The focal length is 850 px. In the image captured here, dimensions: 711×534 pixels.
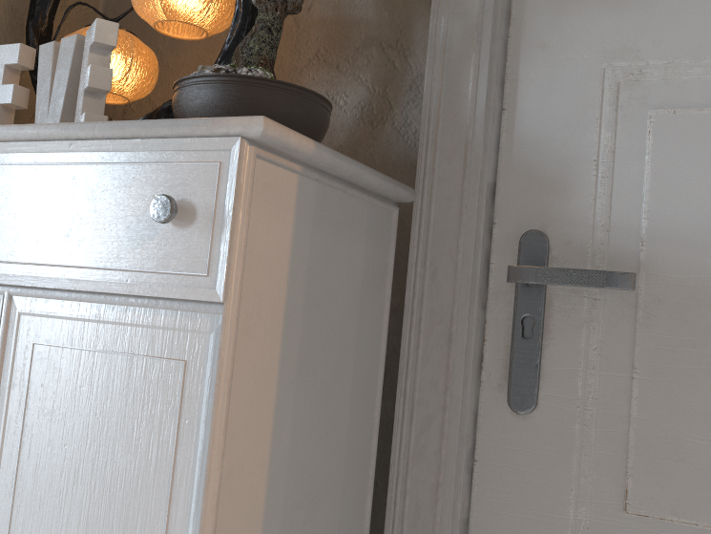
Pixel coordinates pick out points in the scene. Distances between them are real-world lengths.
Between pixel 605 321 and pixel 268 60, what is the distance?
516 millimetres

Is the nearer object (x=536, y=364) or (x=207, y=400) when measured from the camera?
(x=207, y=400)

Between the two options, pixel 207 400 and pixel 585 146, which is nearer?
pixel 207 400

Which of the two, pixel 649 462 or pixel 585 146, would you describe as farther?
pixel 585 146

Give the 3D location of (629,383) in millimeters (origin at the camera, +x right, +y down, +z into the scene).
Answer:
(325, 138, 996)

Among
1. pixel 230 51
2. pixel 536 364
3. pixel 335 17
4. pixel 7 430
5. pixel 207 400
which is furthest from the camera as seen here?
pixel 335 17

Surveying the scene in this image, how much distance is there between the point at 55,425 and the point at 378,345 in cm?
39

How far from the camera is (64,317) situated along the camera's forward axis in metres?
0.88

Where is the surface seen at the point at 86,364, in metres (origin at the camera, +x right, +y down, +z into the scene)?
(-0.27, 0.10, 0.86)

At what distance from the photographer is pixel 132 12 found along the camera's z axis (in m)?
1.46

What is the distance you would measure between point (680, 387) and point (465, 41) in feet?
1.67

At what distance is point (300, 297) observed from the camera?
2.92 ft

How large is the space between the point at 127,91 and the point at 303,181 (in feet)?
1.51

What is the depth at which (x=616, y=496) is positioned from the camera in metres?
0.99

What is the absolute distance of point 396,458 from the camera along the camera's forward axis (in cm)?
108

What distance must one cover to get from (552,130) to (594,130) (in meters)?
0.05

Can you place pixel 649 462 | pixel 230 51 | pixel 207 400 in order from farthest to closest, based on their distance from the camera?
pixel 230 51
pixel 649 462
pixel 207 400

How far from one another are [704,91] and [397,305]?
0.48m

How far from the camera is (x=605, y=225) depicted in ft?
3.37

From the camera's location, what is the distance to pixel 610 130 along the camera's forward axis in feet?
3.40

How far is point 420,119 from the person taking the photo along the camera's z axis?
1181mm

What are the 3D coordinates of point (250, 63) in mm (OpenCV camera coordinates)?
(-125, -242, 1006)

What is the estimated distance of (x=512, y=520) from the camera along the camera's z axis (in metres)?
1.04
